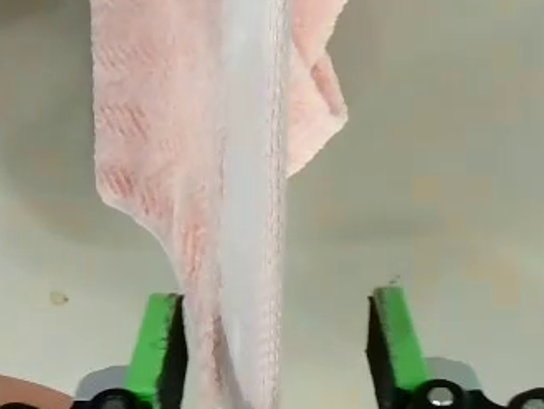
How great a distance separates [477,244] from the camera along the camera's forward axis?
0.479 meters

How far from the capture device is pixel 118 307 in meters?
0.538

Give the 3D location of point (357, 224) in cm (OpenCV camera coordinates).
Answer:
(7.0, 1.7, 48.4)

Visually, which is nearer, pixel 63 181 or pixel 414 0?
pixel 414 0

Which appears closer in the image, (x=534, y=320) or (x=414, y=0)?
(x=414, y=0)

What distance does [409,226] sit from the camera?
1.575 ft

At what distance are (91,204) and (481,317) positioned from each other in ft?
1.167

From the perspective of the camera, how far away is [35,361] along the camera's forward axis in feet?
1.883

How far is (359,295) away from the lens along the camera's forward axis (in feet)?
1.660

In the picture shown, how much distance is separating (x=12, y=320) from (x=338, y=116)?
15.03 inches

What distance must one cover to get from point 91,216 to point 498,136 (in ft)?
1.143

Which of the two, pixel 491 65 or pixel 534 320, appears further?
pixel 534 320

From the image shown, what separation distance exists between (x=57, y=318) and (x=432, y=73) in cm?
40.9

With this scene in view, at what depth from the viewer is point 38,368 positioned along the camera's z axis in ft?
1.892

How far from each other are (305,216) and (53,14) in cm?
26.7

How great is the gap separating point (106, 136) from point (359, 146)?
0.643ft

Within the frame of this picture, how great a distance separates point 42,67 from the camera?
18.50 inches

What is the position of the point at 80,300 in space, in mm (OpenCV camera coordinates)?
(-180, 92, 541)

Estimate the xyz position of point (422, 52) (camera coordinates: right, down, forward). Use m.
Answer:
(0.114, -0.114, 0.432)

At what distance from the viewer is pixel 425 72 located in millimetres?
437

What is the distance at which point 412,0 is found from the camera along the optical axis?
1.379ft
